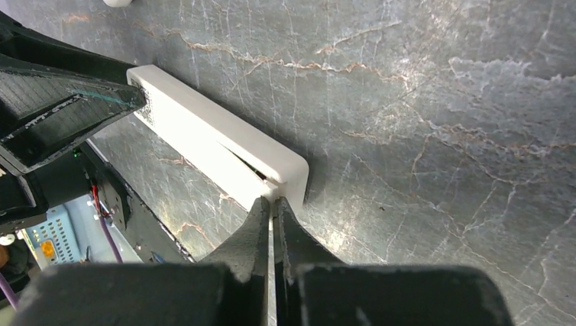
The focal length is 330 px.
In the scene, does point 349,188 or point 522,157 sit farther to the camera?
point 349,188

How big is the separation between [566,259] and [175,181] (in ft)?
0.811

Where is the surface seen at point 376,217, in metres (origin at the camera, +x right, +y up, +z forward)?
(0.038, -0.024, 0.144)

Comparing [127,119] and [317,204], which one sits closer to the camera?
[317,204]

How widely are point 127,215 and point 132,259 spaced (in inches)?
4.14

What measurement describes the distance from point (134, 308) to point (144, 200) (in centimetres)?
34.3

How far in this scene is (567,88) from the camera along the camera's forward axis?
87 millimetres

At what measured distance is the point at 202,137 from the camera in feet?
0.574

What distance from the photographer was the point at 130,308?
0.031m

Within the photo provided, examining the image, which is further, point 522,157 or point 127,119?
point 127,119

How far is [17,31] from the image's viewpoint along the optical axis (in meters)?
0.199

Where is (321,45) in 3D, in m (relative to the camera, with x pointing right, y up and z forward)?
(0.013, 0.047, 0.132)

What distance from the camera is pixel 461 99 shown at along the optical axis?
105 millimetres

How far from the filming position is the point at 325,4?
0.124m

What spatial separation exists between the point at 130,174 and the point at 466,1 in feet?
1.108

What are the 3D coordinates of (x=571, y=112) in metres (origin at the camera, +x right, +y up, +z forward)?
(0.074, 0.013, 0.089)

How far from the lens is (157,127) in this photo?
0.211 meters

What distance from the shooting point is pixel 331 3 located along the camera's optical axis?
4.81 inches

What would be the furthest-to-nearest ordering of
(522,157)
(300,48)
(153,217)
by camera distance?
(153,217)
(300,48)
(522,157)

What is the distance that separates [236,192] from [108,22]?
18.9cm

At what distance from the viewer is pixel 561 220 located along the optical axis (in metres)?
0.099

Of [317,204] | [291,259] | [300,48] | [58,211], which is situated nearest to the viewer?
[291,259]
